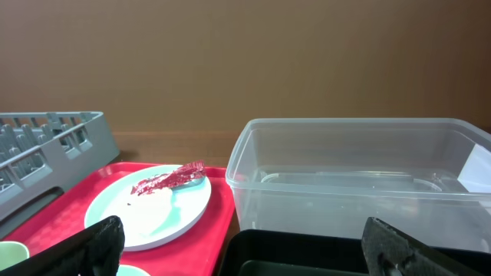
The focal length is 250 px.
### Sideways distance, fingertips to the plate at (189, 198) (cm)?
8.5 left

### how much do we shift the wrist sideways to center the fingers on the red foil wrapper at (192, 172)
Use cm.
8.7 left

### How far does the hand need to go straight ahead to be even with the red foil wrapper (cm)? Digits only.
28.1

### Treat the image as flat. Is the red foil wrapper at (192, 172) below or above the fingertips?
above

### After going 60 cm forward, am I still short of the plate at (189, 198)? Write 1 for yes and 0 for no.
0

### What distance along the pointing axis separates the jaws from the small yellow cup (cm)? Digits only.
12.6

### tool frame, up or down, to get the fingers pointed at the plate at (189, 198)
down

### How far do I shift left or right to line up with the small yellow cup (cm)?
25.9 left

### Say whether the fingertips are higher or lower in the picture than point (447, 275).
higher

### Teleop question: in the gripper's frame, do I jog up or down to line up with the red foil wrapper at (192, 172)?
down

